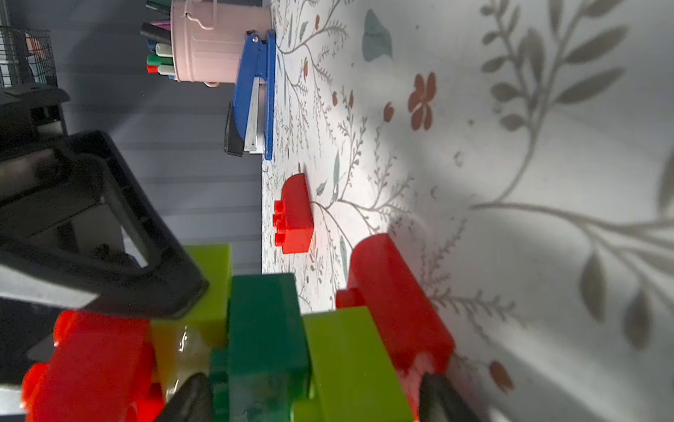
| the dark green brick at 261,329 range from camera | 9.7 cm. |
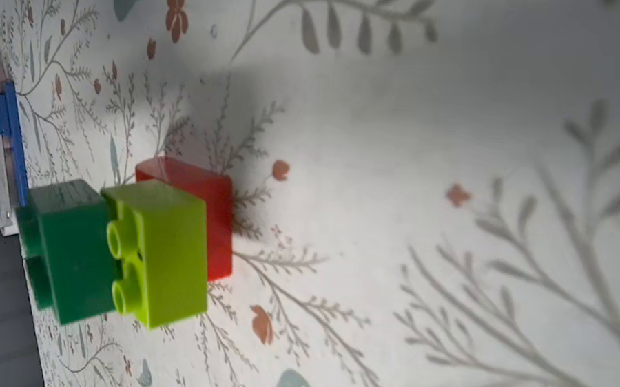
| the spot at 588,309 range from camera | 8.1 cm. |
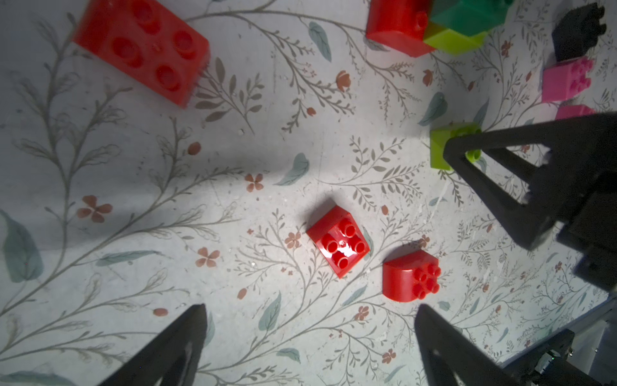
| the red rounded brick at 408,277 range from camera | 18.9 cm. |
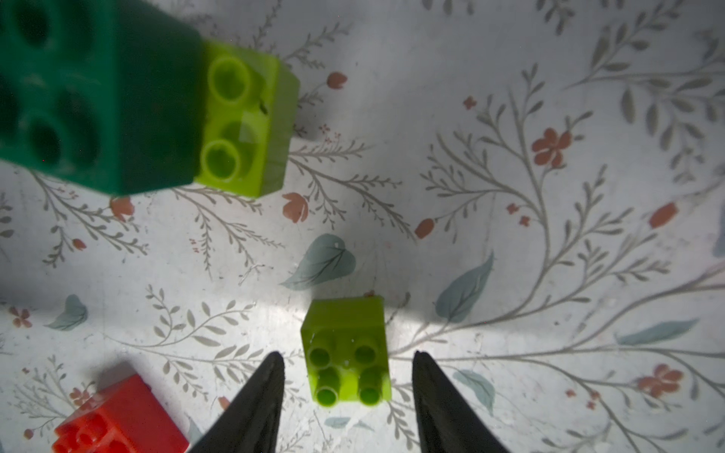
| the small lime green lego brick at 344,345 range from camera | 9.1 cm. |
